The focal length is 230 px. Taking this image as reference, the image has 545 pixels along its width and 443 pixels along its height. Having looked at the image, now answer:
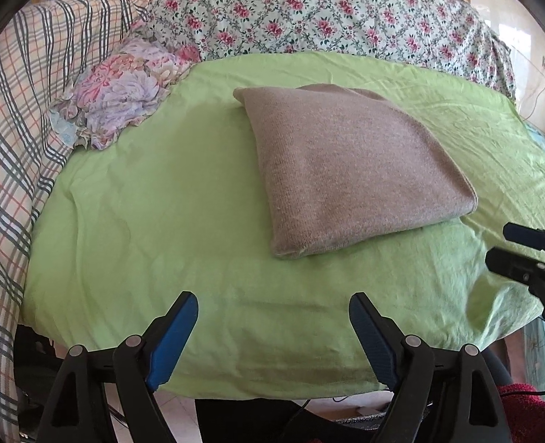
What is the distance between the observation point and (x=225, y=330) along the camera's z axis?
0.15 m

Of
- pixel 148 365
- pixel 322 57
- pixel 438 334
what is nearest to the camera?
pixel 148 365

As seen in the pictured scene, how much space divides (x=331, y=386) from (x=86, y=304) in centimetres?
23.6

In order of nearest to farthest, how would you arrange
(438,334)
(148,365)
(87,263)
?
1. (148,365)
2. (438,334)
3. (87,263)

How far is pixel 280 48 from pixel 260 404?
832 millimetres

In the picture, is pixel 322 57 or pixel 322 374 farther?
pixel 322 57

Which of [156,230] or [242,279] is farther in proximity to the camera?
[156,230]

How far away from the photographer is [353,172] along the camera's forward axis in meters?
0.18

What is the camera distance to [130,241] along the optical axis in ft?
0.65

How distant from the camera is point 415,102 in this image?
0.41 meters

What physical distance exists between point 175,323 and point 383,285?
149 millimetres

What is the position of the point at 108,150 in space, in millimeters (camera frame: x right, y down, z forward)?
(-318, -143, 340)

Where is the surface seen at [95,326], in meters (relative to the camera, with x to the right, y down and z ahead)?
(-0.164, 0.094, 0.145)

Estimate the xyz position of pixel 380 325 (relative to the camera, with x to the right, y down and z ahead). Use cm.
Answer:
(4.6, 4.4, 8.1)

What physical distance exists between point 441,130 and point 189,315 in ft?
1.61

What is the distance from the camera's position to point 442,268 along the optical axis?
161mm

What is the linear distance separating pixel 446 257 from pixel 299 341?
0.16 m

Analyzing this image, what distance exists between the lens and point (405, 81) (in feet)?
1.48

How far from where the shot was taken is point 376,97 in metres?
0.32

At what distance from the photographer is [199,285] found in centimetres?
16.8

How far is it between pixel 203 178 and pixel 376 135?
19.9 cm

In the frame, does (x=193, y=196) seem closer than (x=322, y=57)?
Yes

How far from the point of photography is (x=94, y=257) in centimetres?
18.5
